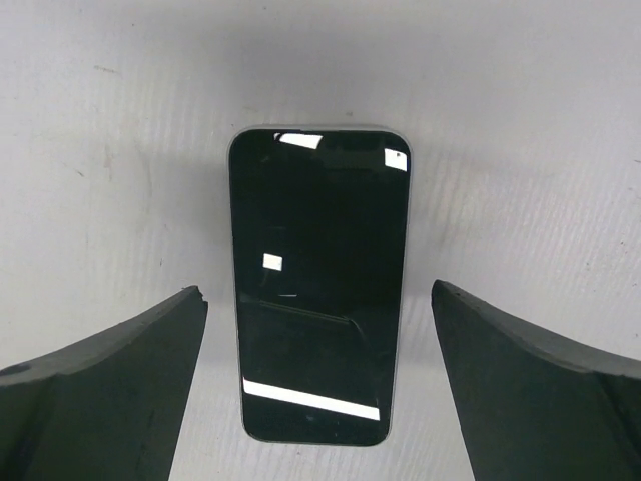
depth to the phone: 7 inches
